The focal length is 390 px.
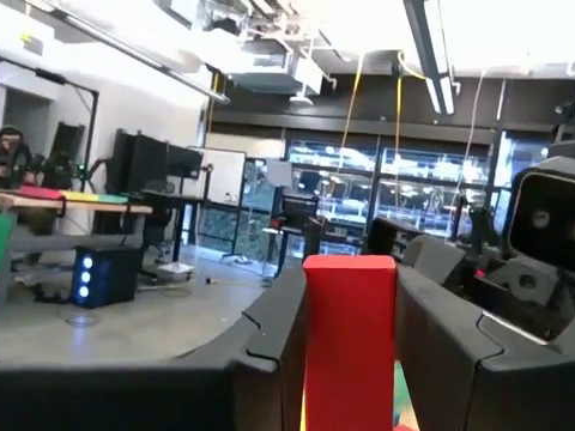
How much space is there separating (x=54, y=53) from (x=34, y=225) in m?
2.19

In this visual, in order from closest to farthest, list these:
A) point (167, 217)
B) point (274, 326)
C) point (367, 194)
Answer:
point (274, 326), point (167, 217), point (367, 194)

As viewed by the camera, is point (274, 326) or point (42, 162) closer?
point (274, 326)

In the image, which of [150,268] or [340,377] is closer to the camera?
[340,377]

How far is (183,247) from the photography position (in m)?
5.45

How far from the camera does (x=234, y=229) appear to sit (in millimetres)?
5382

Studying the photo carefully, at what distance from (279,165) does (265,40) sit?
1526mm

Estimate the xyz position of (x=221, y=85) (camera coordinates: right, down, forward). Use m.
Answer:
(-0.942, -1.864, 5.652)

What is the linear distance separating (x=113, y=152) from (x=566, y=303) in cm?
489.2

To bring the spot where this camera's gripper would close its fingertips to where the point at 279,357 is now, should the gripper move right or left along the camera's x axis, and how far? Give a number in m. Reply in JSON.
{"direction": "left", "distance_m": 0.019}

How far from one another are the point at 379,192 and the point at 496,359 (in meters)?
4.79

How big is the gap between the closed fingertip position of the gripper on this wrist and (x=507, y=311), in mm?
105

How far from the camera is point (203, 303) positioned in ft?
12.62

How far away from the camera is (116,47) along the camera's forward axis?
4.34m

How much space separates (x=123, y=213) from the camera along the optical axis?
3.63 m

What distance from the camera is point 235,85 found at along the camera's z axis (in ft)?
18.45

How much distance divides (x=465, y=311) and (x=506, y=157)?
4.74 metres

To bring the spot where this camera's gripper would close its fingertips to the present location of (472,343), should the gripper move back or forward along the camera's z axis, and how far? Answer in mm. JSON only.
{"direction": "back", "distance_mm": 47}

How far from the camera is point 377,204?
15.418ft

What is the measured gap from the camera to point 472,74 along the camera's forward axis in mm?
4281

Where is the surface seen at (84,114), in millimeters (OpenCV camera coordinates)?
(-2234, -1117, 4431)

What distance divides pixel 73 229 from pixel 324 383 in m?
3.76

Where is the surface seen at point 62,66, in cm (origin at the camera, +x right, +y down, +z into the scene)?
(-237.8, -158.5, 427.5)

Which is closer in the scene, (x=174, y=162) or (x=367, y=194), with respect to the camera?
(x=174, y=162)

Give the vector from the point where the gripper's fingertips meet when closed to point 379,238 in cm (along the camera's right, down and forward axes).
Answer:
(3.8, -0.6, 12.3)

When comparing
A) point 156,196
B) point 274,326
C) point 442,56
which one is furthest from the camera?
point 156,196

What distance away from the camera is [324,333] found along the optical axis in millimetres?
102
